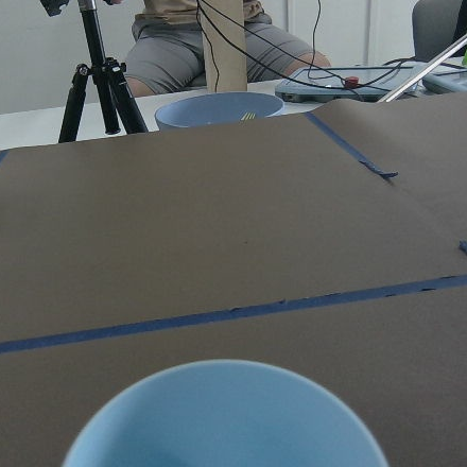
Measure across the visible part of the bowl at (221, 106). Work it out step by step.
Physical size ≈ 19.7 cm
Edges: (155, 115), (281, 100)
Size in the image = sqrt((281 - 155)^2 + (115 - 100)^2) = 127 px
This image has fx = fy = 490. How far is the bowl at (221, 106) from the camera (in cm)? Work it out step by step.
Distance = focal length * physical size / size in the image = 490 * 19.7 / 127 = 76.0 cm
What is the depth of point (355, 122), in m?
0.599
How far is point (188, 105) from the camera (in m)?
0.818
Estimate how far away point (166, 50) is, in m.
1.473
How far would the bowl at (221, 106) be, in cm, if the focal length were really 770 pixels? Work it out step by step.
Distance = focal length * physical size / size in the image = 770 * 19.7 / 127 = 119.4 cm
